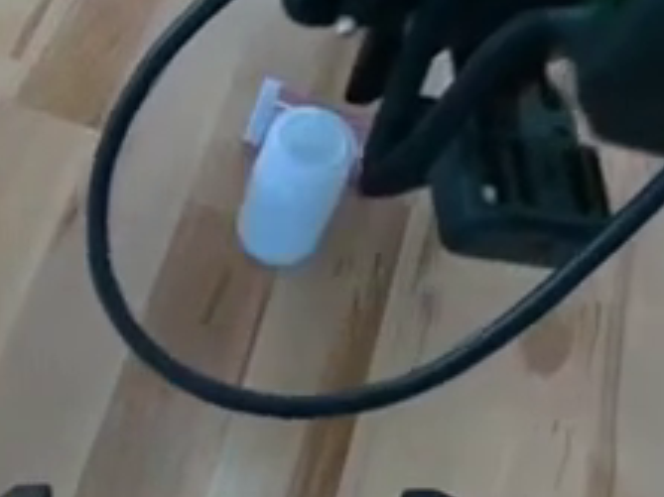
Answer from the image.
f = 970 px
Question: depth from camera for the point at x=599, y=96
Use a full sentence.
Answer: In this image, the depth of the point at x=599, y=96 is roughly 0.244 metres.

Question: Need to know the nearer one: the point at x=397, y=269 or the point at x=46, y=364. Use a full sentence.
Answer: Looking at the point at x=397, y=269 and the point at x=46, y=364, what sits nearer the lens is the point at x=46, y=364.

Question: The point at x=579, y=450 or the point at x=159, y=480: which one is farther away from the camera? Use a full sentence.
Answer: Ranking the point at x=579, y=450 and the point at x=159, y=480 by depth, the farther comes out as the point at x=579, y=450.

Question: Give the depth of the point at x=209, y=197 relative to the camera. Tell me briefly.
Answer: The depth at the point at x=209, y=197 is 0.393 metres.

Question: Estimate the true distance between the point at x=397, y=269 and the point at x=46, y=364. Reply in plain English.
Answer: Straight-line distance, the point at x=397, y=269 to the point at x=46, y=364: 0.145 metres.

Question: Determine whether the point at x=430, y=269 is located at a distance greater than 0.7 metres from the camera.
Answer: no

